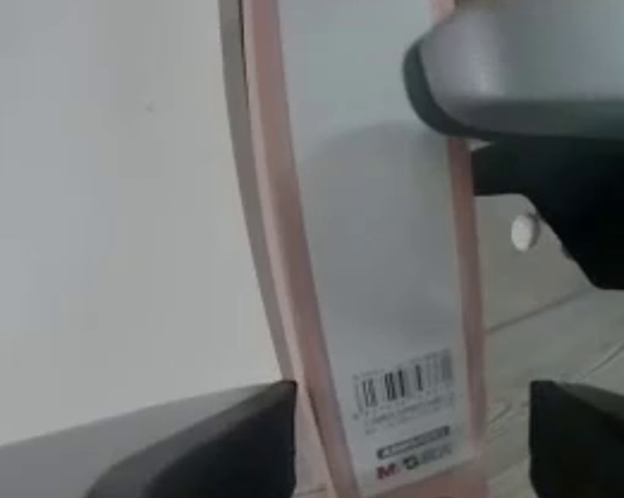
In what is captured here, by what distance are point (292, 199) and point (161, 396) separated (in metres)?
0.35

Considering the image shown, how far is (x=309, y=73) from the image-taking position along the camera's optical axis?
8.6 cm

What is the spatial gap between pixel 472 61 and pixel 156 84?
1.103ft

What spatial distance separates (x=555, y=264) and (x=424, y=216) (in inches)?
17.21

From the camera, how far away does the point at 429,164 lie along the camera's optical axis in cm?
9.2

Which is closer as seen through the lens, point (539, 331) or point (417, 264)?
point (417, 264)

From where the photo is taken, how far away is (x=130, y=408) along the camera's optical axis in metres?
0.37

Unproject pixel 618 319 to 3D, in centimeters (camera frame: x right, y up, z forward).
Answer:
(35.8, -9.6, 33.1)

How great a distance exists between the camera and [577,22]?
46 millimetres

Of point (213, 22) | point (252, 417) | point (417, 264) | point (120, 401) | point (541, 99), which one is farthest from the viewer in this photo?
point (120, 401)

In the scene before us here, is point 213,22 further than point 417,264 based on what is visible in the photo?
Yes

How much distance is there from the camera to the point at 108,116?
12.50 inches

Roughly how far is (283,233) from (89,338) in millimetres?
336

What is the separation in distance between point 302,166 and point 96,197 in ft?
1.01

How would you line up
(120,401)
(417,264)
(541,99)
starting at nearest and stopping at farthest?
(541,99)
(417,264)
(120,401)

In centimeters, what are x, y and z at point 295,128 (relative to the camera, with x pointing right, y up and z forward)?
(-0.6, 3.5, 10.3)

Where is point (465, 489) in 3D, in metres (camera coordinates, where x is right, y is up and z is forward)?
(0.053, -0.094, 0.118)

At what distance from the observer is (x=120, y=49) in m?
0.31

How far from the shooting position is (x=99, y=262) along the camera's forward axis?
0.34 m

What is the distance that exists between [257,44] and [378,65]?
1.36 inches

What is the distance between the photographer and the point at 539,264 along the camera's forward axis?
41.1cm

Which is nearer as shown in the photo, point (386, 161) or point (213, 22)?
point (386, 161)

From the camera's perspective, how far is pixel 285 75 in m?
0.10
